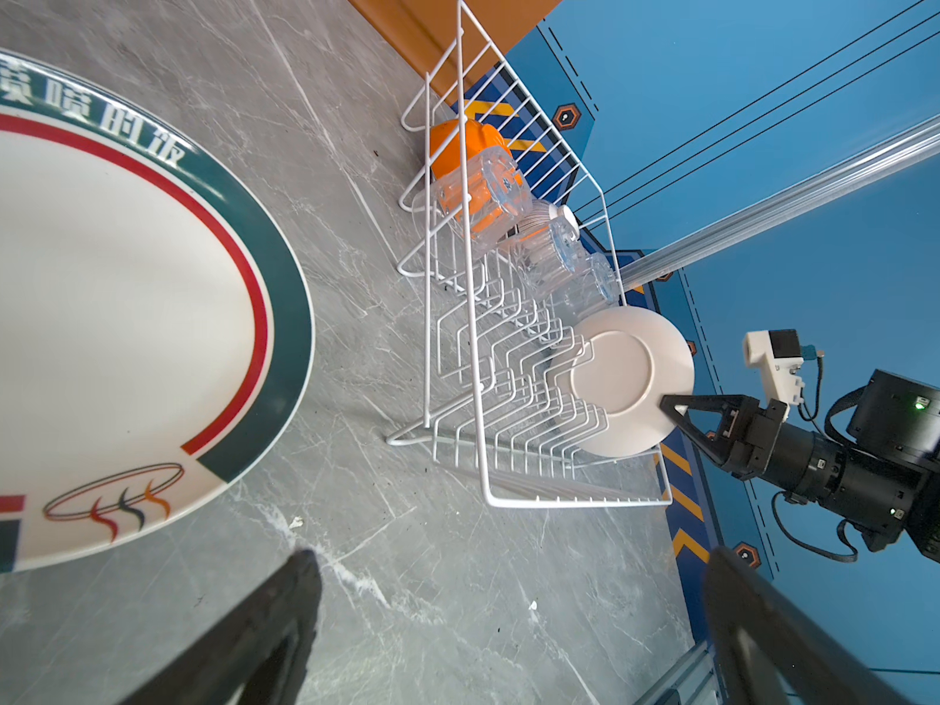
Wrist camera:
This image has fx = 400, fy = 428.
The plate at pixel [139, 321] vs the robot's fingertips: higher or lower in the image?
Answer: higher
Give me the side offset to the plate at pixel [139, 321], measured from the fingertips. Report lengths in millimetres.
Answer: left 188 millimetres
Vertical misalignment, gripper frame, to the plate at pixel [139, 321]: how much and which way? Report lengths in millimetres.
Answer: up 8 millimetres
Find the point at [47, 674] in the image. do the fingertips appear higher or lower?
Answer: higher
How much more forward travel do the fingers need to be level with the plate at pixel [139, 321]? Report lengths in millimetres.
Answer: 125 millimetres
